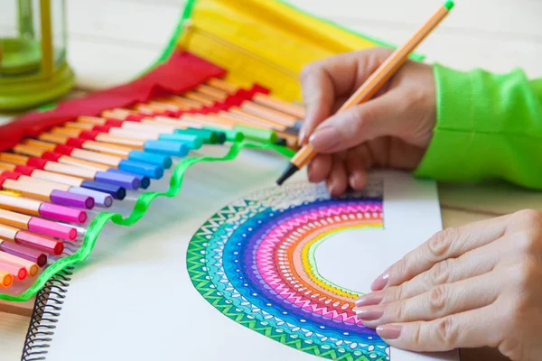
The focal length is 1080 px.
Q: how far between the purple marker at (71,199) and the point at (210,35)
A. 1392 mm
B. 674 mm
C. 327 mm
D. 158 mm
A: C.
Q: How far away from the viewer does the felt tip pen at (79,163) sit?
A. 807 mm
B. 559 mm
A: A.
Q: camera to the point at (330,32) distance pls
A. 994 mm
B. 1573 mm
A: A.
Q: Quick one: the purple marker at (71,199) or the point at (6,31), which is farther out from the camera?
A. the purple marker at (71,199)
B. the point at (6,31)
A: B.
